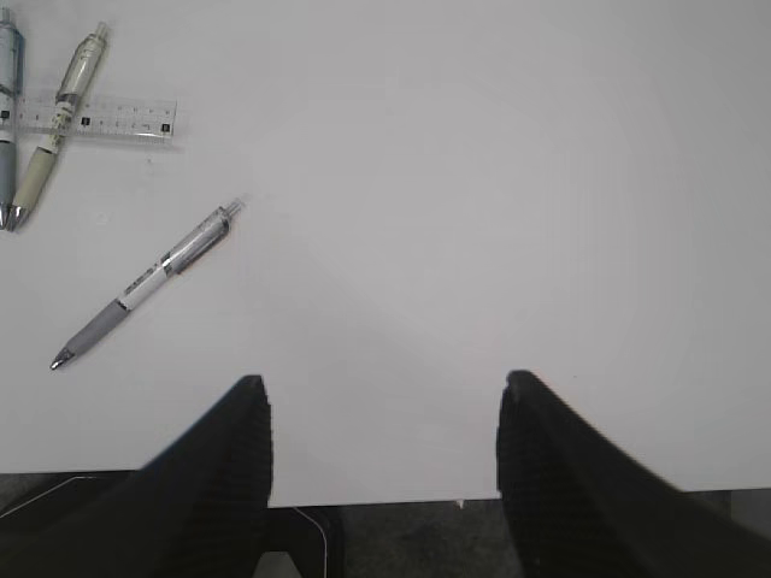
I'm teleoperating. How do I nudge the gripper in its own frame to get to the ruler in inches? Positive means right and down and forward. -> [-6.9, +0.0, +11.8]
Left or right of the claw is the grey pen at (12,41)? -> left
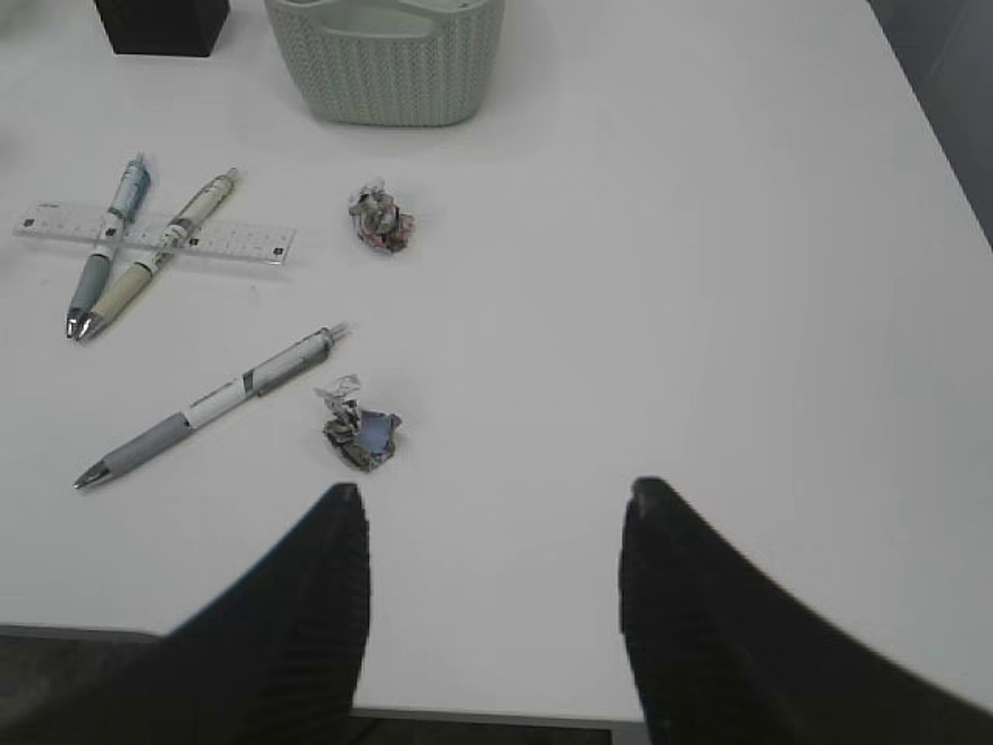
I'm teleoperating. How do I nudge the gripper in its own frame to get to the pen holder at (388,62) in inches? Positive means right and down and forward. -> [-2.2, -1.4, +16.0]
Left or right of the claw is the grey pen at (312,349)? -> left
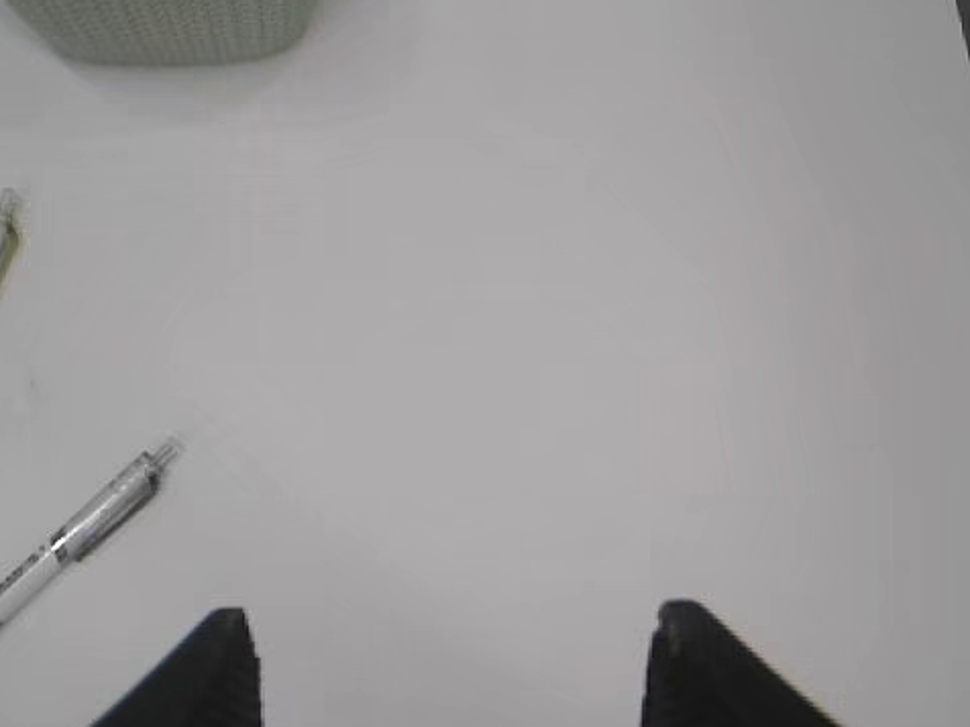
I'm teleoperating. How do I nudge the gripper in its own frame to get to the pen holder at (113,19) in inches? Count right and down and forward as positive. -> [-5.2, -2.1, +13.8]
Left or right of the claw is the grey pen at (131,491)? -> left
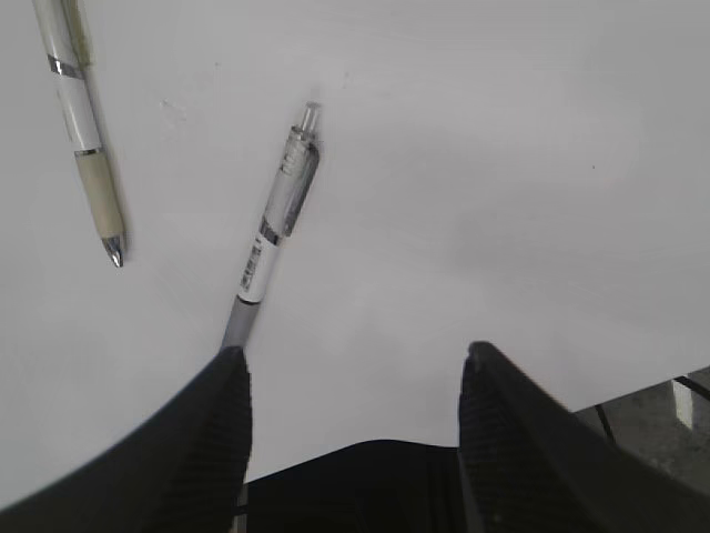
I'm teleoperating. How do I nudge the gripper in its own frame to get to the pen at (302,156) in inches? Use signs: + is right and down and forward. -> [-0.7, -0.5, +5.1]
